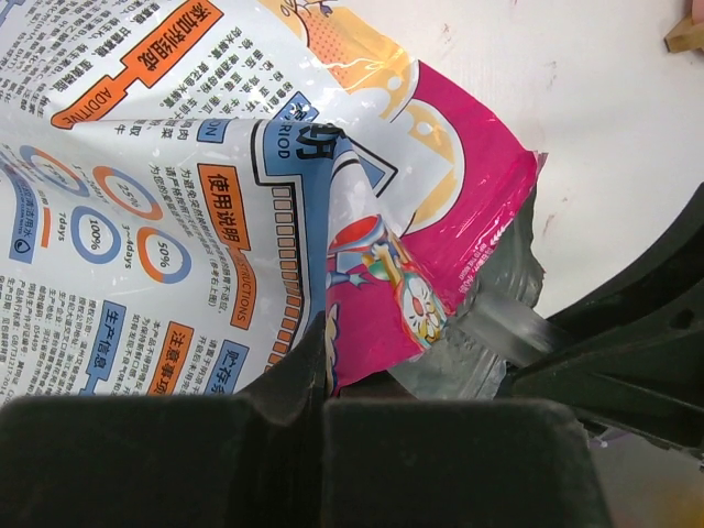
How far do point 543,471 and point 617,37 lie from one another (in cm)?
58.5

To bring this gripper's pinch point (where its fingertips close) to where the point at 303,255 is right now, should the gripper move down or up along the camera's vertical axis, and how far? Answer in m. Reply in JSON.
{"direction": "up", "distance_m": 0.023}

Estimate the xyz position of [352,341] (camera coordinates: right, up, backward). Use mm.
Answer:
(-1, -16, -97)

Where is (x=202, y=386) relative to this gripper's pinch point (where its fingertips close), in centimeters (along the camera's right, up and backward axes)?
(-5.3, -2.7, -1.8)

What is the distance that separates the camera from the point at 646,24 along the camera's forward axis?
48.0cm

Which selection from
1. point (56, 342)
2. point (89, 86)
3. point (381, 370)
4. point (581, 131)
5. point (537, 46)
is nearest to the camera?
point (381, 370)

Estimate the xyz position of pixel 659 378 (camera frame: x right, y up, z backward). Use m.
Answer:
(0.134, -0.048, -0.187)

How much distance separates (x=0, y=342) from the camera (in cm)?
17.6

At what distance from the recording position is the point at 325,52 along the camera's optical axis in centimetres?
15.9

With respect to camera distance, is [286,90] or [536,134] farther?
[536,134]

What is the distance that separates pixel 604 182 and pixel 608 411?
0.391 metres

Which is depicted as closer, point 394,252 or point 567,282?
point 394,252

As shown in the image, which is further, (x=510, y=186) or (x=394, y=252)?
(x=510, y=186)

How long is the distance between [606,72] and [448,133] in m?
0.437

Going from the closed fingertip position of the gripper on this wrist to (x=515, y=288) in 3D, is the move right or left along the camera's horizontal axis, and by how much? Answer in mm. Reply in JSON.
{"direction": "right", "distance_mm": 83}

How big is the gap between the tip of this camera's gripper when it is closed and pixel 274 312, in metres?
0.027

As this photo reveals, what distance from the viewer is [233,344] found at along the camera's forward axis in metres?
0.166

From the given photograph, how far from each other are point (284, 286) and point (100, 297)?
82 millimetres

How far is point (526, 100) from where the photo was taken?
1.456ft

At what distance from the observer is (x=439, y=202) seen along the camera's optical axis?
144 millimetres

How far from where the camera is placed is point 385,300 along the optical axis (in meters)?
0.100

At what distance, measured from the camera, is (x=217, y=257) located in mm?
163

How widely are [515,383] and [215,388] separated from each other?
0.144m

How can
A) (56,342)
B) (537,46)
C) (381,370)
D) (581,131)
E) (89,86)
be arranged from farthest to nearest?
(581,131) > (537,46) > (56,342) > (89,86) > (381,370)

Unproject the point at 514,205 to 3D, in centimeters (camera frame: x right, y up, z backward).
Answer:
(5.4, 2.2, -14.6)

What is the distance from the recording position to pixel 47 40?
0.144 meters

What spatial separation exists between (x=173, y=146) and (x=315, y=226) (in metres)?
0.050
